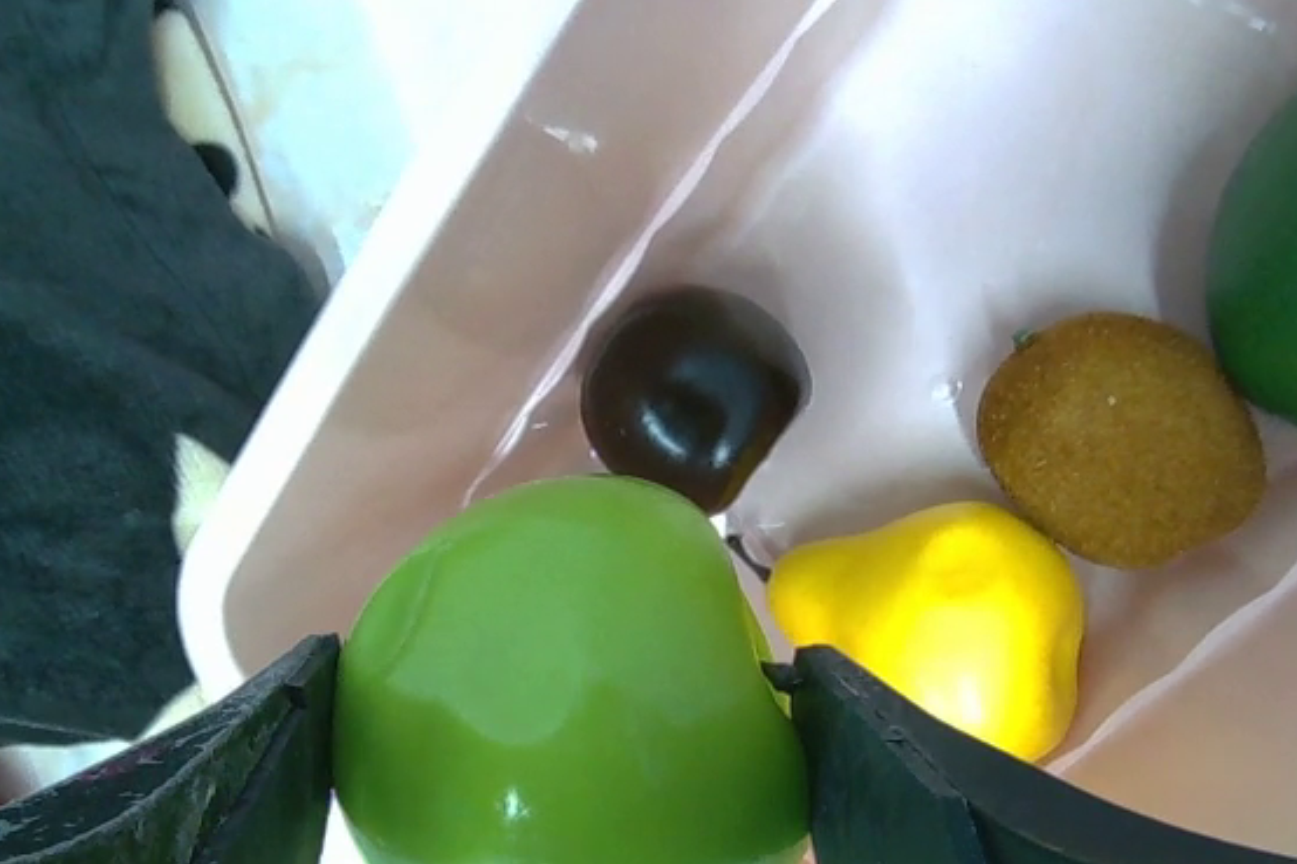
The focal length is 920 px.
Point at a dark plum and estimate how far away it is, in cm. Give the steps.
Position in the image: (694, 394)
Edge pixels: (603, 343), (776, 441)
Size in pixels = sqrt((776 - 603)^2 + (441 - 343)^2) = 199 px
Physical size ≈ 5.5 cm
Depth = focal length * physical size / size in pixels = 920 * 5.5 / 199 = 25.4 cm
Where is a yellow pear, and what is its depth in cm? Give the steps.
Position in the image: (935, 624)
Edge pixels: (824, 539), (1077, 668)
Size in pixels = sqrt((1077 - 824)^2 + (668 - 539)^2) = 284 px
Physical size ≈ 7.5 cm
Depth = focal length * physical size / size in pixels = 920 * 7.5 / 284 = 24.3 cm
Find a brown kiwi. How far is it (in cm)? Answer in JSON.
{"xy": [1122, 436], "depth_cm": 22.2}
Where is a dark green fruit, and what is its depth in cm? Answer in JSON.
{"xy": [1291, 261], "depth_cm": 19.5}
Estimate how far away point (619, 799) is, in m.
0.113
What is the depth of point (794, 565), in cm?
27.9
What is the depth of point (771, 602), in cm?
28.8
